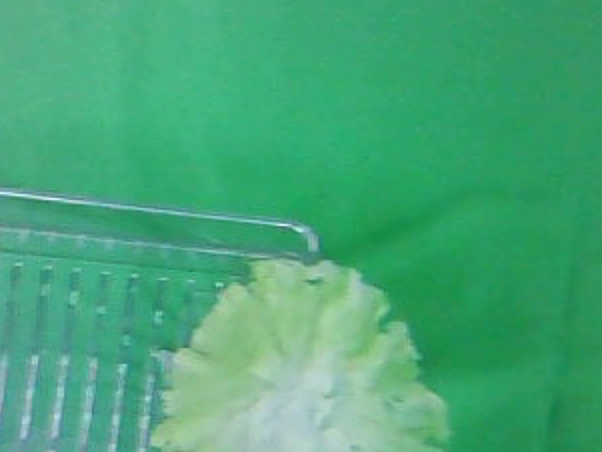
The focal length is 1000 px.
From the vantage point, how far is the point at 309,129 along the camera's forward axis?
402 millimetres

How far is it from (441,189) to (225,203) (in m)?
0.089

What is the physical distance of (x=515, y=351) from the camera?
1.339 feet

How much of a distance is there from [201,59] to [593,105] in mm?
166

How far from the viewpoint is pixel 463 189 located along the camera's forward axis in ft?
1.354

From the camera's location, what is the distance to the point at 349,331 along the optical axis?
1.075 ft

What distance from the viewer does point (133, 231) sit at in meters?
0.381

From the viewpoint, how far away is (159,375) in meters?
0.377

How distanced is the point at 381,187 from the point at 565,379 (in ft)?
0.355

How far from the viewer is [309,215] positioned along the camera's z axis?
0.398m

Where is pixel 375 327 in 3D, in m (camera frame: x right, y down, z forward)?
(0.024, 0.033, 0.326)

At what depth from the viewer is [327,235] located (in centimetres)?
39.8

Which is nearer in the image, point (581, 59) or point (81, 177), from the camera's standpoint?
point (81, 177)

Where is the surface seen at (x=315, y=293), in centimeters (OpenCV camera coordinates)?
(0.5, 2.3, 33.5)

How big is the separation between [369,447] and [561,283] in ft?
0.449

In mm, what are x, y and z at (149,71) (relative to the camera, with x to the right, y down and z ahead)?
(-60, -61, 392)

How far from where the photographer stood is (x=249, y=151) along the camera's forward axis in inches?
15.60

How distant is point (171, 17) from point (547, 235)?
0.579ft

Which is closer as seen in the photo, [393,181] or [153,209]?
[153,209]

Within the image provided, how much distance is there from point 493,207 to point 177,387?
0.486ft
